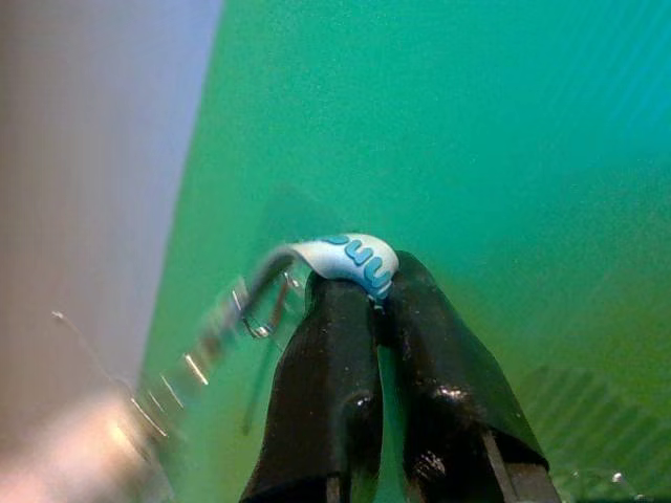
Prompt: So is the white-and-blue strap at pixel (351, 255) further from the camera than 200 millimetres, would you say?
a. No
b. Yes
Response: a.

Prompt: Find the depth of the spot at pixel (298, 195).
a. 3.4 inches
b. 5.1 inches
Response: b.

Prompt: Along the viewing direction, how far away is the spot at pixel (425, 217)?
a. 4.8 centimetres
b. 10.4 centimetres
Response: b.

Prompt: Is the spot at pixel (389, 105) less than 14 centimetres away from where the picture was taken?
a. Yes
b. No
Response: a.

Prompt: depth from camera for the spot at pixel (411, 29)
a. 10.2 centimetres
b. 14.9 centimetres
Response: a.

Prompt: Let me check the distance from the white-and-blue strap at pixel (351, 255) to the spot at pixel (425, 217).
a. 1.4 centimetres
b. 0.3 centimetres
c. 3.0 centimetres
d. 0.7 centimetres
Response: c.

